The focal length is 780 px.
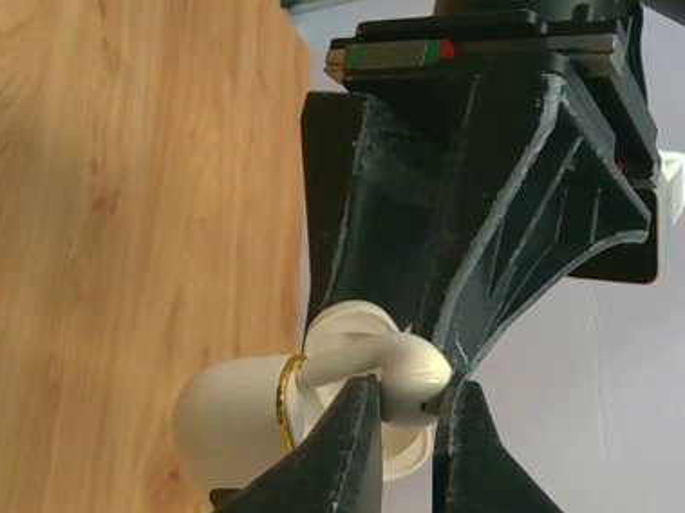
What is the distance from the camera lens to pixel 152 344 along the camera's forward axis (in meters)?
0.456

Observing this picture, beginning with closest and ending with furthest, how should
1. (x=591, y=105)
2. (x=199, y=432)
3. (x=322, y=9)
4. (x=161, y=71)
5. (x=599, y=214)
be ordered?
(x=199, y=432), (x=591, y=105), (x=599, y=214), (x=161, y=71), (x=322, y=9)

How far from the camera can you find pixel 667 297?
53.9cm

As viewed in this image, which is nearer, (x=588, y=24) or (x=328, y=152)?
(x=588, y=24)

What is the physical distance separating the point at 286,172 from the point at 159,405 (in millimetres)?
276

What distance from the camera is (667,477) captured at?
0.493 metres

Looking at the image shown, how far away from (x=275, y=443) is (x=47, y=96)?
311 millimetres

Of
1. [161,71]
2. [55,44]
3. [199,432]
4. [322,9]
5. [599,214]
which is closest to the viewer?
[199,432]

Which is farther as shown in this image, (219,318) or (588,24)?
(219,318)

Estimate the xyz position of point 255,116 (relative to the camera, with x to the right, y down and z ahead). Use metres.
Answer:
(-0.065, -0.109, 0.629)

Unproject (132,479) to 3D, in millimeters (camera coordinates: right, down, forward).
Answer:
(-110, 119, 420)

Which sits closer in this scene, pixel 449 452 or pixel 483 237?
pixel 449 452

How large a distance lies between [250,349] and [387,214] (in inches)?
15.16

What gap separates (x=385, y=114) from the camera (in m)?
0.202

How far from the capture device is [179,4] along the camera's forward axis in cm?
54.8

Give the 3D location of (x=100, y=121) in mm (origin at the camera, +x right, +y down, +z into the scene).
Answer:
(-130, -72, 446)

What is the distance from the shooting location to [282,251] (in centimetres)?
63.9

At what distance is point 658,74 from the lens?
0.609 m

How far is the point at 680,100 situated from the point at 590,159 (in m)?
0.454

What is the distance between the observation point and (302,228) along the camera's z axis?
2.243ft

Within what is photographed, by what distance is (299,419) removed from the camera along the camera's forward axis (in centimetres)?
15.1

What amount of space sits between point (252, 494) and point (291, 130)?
2.026 feet

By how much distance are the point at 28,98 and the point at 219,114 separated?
0.190m
